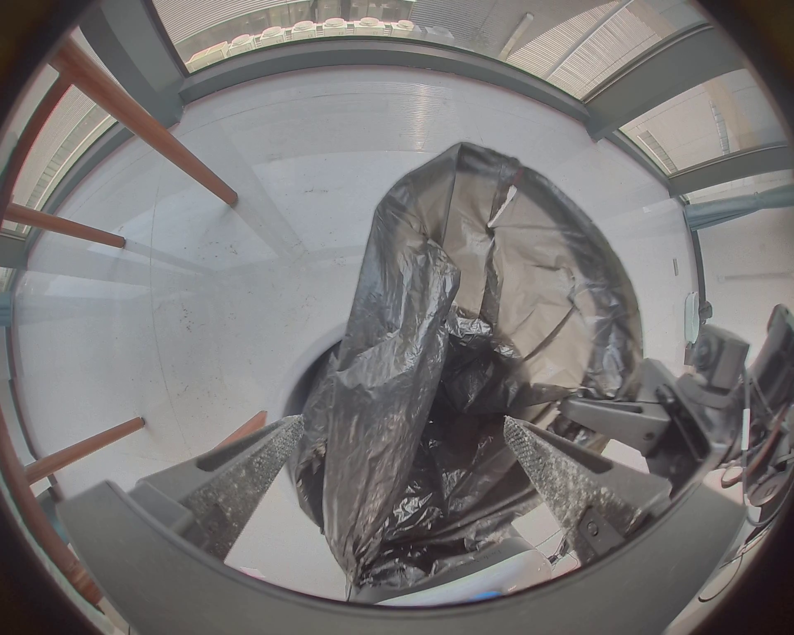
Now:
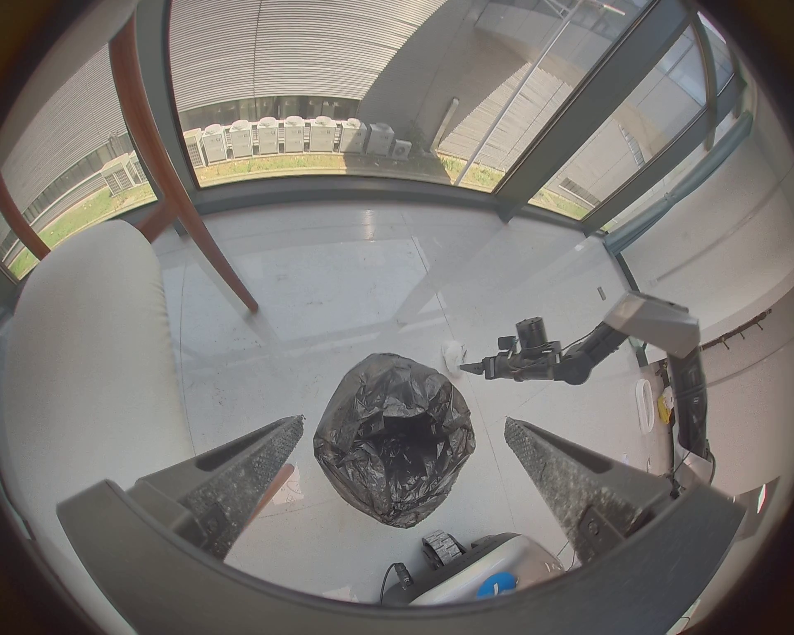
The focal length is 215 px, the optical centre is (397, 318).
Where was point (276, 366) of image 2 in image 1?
[254, 280]
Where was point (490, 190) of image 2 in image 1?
[579, 98]
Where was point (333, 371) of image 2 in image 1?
[334, 293]
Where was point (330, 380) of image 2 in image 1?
[327, 306]
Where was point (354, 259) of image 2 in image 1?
[384, 135]
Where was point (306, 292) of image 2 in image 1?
[306, 177]
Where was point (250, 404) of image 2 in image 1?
[221, 331]
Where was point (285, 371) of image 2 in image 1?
[266, 288]
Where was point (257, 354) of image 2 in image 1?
[232, 263]
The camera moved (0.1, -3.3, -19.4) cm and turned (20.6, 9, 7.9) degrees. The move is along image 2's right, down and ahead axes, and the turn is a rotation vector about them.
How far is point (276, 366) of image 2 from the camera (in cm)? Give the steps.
In image 1: (254, 280)
Lens distortion: too large to triangulate
Depth by eye ≈ 47.3 cm
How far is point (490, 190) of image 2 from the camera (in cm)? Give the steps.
In image 1: (579, 98)
Lens distortion: too large to triangulate
Depth by eye ≈ 94.9 cm
